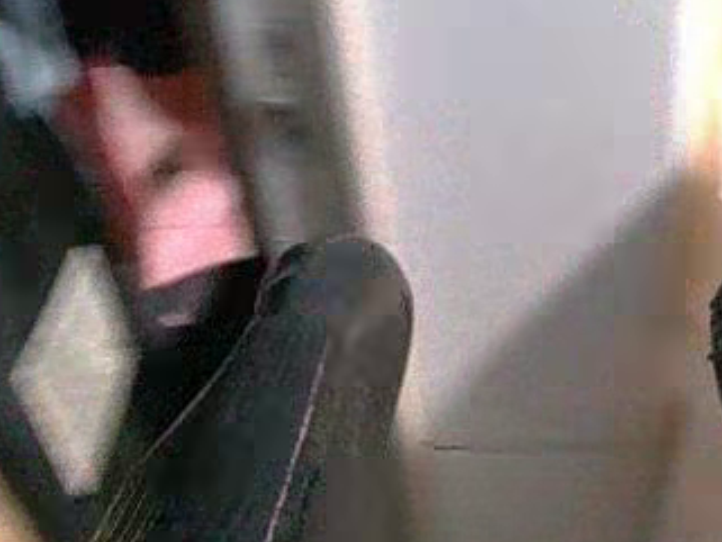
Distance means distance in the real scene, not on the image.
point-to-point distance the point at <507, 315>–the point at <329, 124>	0.140 m
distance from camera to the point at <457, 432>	0.530 m
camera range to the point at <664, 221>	0.417 m
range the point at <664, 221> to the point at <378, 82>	0.149 m
